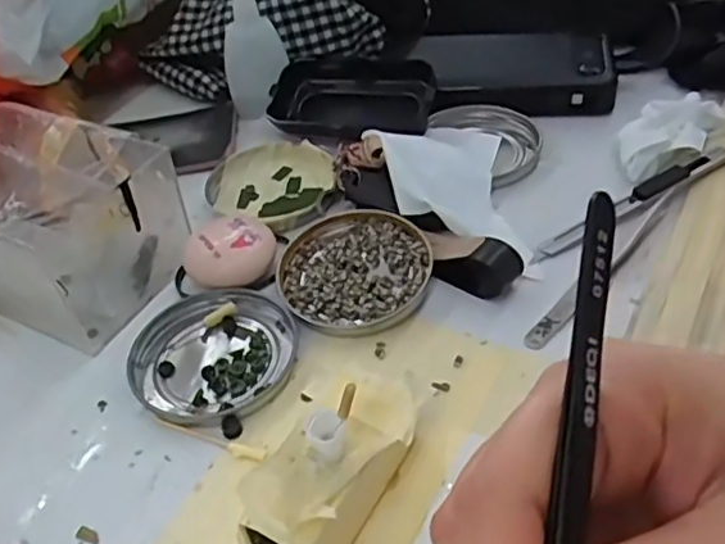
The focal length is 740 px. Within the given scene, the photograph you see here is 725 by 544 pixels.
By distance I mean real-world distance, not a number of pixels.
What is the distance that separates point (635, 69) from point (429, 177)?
0.635 feet

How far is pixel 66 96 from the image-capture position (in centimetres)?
51.1

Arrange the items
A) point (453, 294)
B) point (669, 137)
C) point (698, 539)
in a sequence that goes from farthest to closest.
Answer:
point (669, 137), point (453, 294), point (698, 539)

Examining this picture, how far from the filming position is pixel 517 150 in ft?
1.53

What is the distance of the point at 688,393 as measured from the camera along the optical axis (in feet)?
0.50

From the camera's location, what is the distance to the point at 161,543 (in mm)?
291

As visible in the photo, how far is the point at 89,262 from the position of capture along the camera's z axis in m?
0.35

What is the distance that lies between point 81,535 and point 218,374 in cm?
9.0

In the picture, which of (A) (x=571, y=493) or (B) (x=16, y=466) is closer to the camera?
(A) (x=571, y=493)

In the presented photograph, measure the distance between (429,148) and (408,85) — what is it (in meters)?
0.07

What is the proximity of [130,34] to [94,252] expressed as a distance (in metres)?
0.29

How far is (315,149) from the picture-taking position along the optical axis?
1.530 feet

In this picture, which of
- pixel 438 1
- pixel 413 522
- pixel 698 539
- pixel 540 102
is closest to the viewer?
pixel 698 539

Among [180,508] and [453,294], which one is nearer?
[180,508]

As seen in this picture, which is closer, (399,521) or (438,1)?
(399,521)

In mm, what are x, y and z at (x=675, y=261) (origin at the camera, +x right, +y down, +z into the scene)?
(158, -6, 373)

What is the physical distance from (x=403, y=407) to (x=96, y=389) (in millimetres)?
156

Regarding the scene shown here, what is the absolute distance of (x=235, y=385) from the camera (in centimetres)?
34.2

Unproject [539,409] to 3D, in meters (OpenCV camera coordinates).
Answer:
(0.035, 0.028, 0.148)

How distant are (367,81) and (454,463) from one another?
0.28m

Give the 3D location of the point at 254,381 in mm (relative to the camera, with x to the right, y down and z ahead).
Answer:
(-50, 51, 345)

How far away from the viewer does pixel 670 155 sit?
16.36 inches

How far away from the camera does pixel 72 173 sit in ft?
1.36
